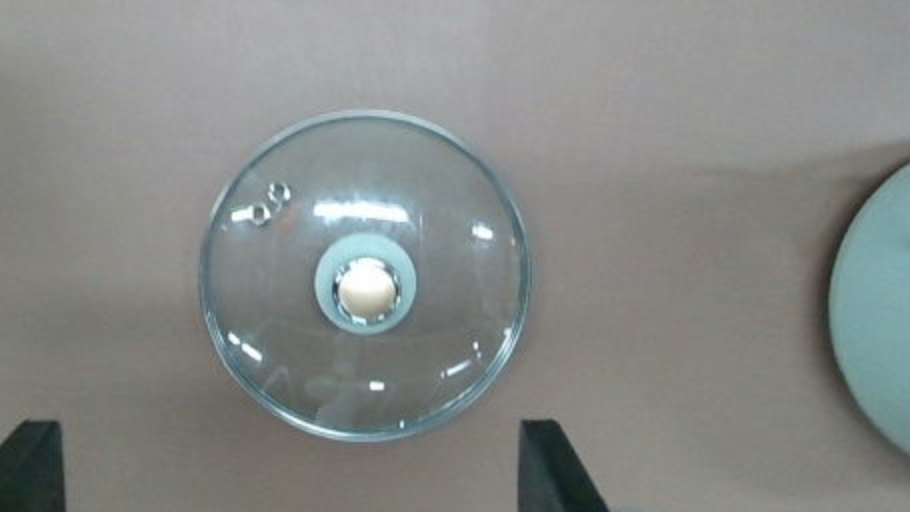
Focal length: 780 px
[INFO] L/R offset to the lid: 0.026 meters right
[INFO] the lid z-depth: 0.556 meters
